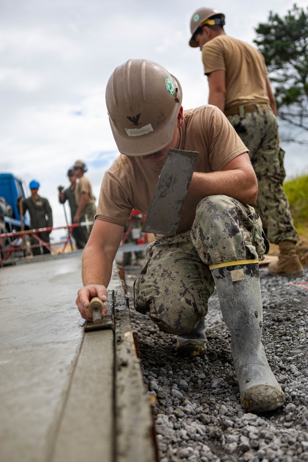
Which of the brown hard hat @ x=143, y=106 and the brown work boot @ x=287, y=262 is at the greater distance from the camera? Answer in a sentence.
Of the brown hard hat @ x=143, y=106 and the brown work boot @ x=287, y=262, the camera is farther from the brown work boot.
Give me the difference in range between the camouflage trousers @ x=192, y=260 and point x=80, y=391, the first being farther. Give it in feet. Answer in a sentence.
Taking point x=80, y=391 as the reference, the camouflage trousers @ x=192, y=260 are farther away by 1.8 ft.
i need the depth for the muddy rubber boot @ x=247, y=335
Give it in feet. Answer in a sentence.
The depth at the muddy rubber boot @ x=247, y=335 is 4.3 ft.
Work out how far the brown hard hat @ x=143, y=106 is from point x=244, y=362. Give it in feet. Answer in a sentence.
The distance of the brown hard hat @ x=143, y=106 from point x=244, y=362 is about 2.3 ft.
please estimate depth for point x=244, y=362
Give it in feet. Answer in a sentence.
Along the camera's viewing axis, point x=244, y=362 is 4.3 ft out.
